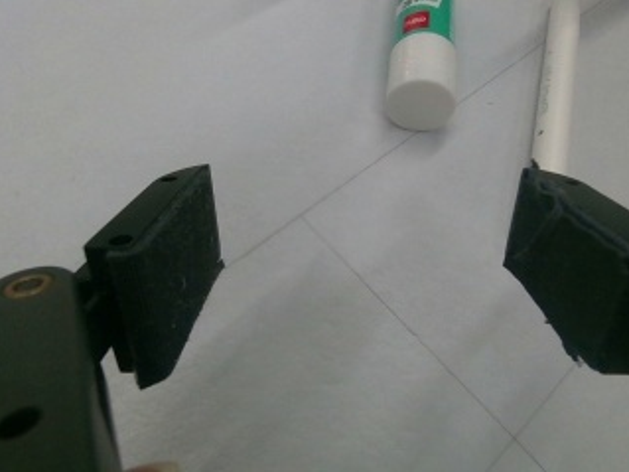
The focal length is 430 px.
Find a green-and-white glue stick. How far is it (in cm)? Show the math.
Pixel: (422, 52)
Edge pixels: (388, 61), (457, 66)
Size in the image = sqrt((457 - 388)^2 + (66 - 61)^2) = 69 px
Physical size ≈ 2.5 cm
Distance = focal length * physical size / size in the image = 430 * 2.5 / 69 = 15.6 cm
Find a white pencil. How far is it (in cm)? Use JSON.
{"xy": [553, 87], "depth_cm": 16.9}
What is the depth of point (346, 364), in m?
0.123
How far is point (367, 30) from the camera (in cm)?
19.6
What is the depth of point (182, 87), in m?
0.173
